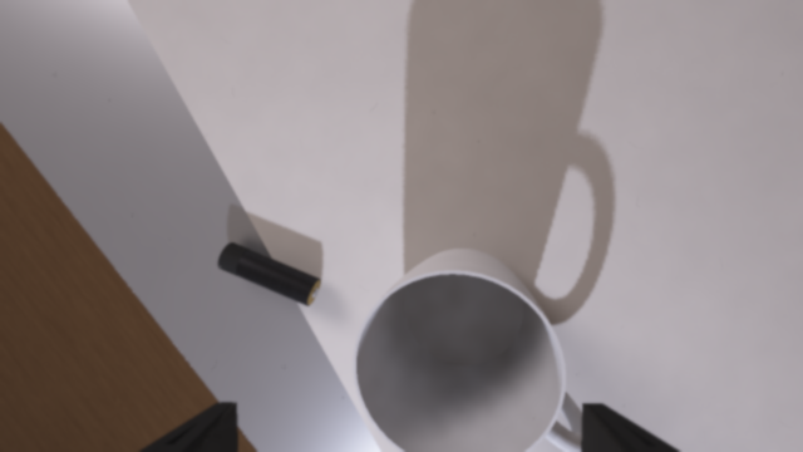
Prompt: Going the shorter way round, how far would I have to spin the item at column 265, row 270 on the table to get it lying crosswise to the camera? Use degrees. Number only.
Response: 20

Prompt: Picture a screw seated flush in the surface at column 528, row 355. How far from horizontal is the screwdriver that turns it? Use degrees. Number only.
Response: 5

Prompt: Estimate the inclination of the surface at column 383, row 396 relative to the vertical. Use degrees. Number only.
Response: 3

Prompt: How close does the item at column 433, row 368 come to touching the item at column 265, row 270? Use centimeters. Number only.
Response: 5.8

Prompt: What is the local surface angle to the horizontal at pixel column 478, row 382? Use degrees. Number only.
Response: 84

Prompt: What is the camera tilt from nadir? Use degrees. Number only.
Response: 12

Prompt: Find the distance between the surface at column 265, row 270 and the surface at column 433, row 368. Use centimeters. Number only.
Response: 13.1

